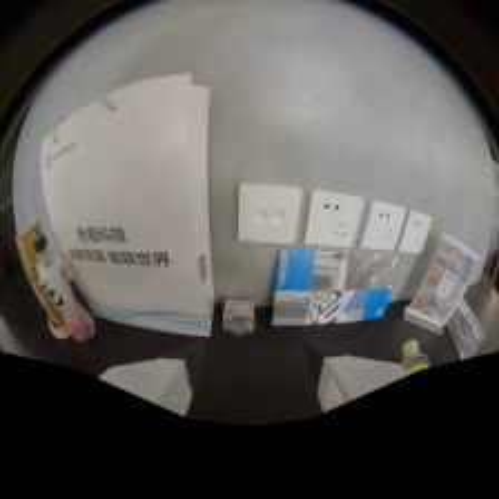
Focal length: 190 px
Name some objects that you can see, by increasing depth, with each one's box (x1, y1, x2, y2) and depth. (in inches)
white paper bag: [40, 76, 214, 336], 5.9 in
white wall socket: [305, 192, 363, 247], 10.5 in
white wall socket: [238, 185, 303, 243], 10.6 in
white wall socket: [361, 200, 405, 252], 10.7 in
small clear plastic box: [223, 299, 256, 336], 12.3 in

